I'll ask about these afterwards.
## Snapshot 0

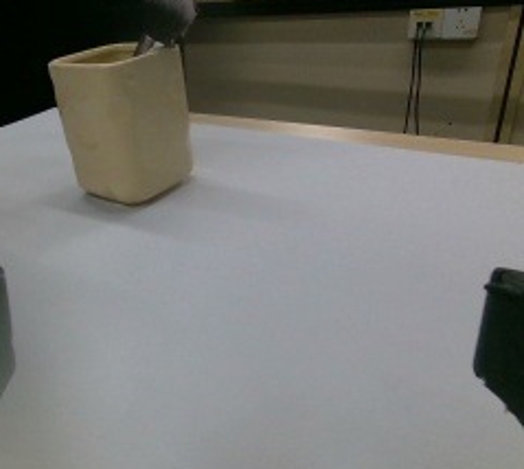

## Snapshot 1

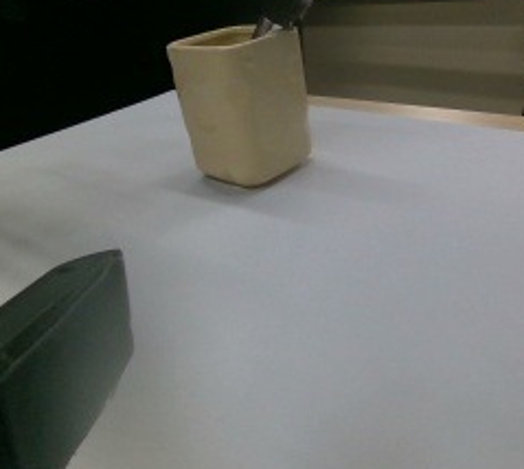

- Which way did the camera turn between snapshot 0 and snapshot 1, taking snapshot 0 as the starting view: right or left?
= left
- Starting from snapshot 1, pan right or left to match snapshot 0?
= right
